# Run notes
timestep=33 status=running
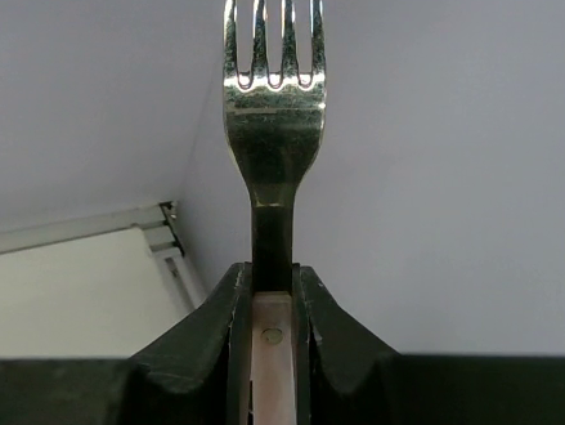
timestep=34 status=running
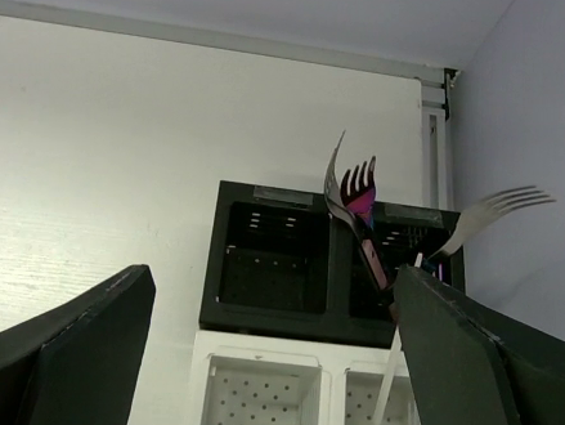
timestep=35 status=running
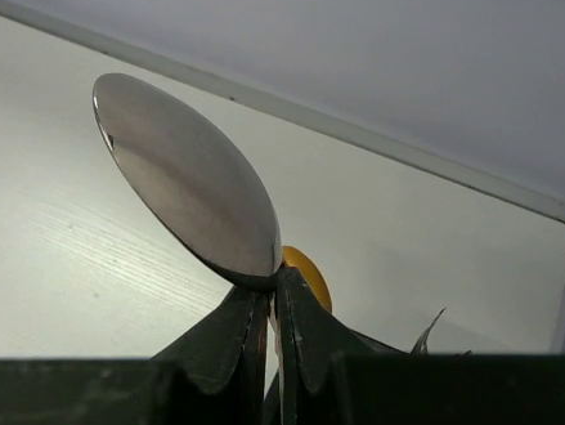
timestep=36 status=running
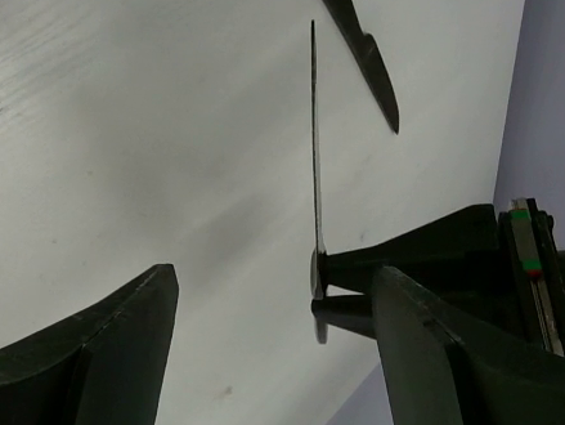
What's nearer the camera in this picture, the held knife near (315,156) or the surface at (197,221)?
surface at (197,221)
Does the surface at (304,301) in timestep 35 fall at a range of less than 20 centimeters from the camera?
yes
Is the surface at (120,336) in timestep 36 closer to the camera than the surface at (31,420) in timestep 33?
no
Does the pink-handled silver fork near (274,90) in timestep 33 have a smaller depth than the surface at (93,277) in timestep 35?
yes
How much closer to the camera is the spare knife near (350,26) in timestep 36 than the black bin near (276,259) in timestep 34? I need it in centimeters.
13.1
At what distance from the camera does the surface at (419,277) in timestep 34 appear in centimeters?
12.7
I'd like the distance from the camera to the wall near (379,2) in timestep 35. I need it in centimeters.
43.4
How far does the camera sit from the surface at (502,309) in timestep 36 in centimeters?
19.2
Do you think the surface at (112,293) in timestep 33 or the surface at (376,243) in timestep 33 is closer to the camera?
surface at (376,243) in timestep 33
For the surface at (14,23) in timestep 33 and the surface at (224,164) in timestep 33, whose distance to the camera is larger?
surface at (224,164) in timestep 33
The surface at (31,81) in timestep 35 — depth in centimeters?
61.8
